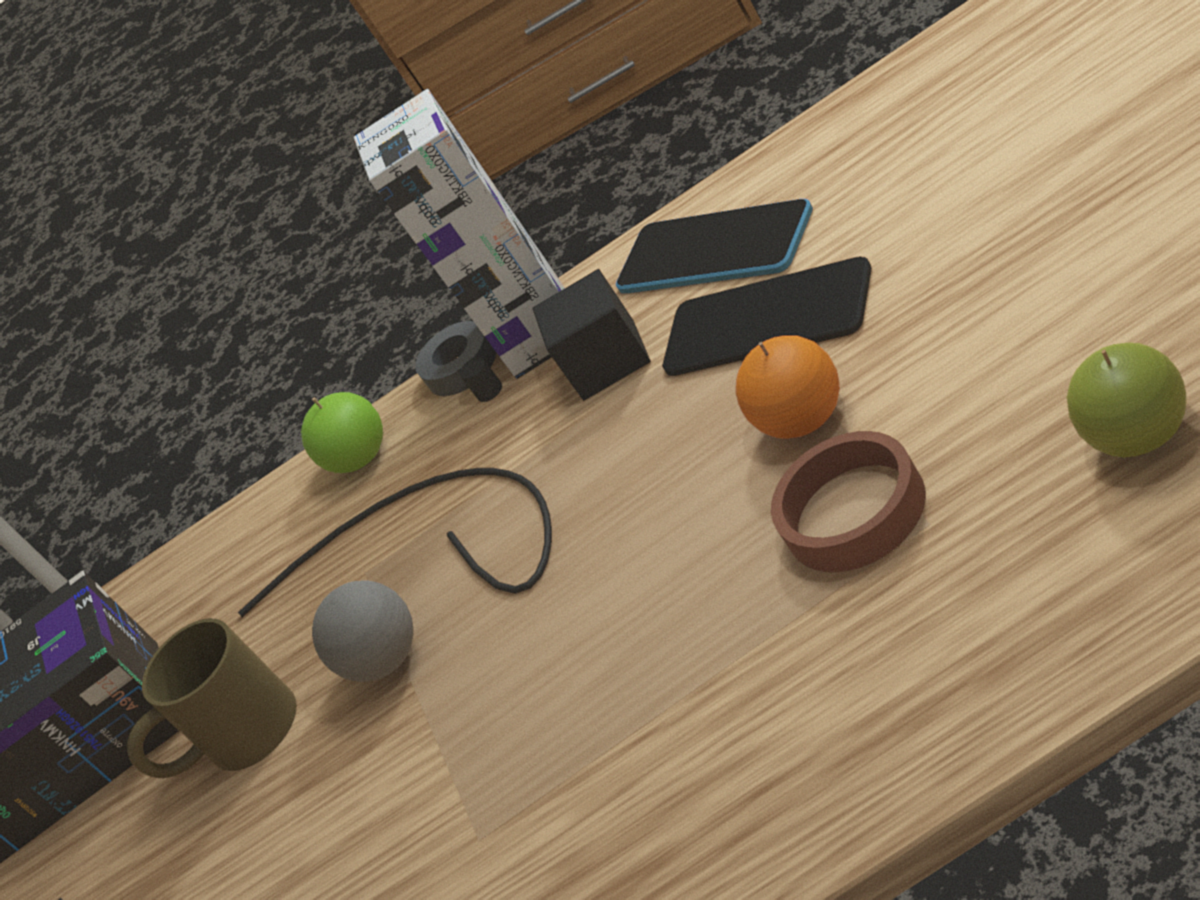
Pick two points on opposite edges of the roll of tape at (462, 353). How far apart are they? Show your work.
True size ≈ 5.8 cm
Opposite edges: (424, 382), (484, 337)
Size in the image = √((484 − 424)² + (382 − 337)²) = 75 px
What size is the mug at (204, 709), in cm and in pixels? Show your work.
True size ≈ 10.8 cm
Opposite edges: (141, 772), (258, 657)
Size in the image = √((258 − 141)² + (772 − 657)²) = 164 px
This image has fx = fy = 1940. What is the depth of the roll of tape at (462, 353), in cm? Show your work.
Distance from the camera = focal length × true size / size in the image = 1940 × 5.8 / 75 = 150.0 cm
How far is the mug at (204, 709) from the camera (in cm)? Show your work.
Distance from the camera = focal length × true size / size in the image = 1940 × 10.8 / 164 = 127.8 cm
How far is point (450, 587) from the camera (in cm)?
132.6
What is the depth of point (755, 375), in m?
1.223
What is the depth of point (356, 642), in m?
1.252
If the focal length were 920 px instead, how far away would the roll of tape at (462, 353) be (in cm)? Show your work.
Distance from the camera = focal length × true size / size in the image = 920 × 5.8 / 75 = 71.1 cm
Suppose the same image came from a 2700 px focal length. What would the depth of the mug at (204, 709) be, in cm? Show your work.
Distance from the camera = focal length × true size / size in the image = 2700 × 10.8 / 164 = 177.8 cm
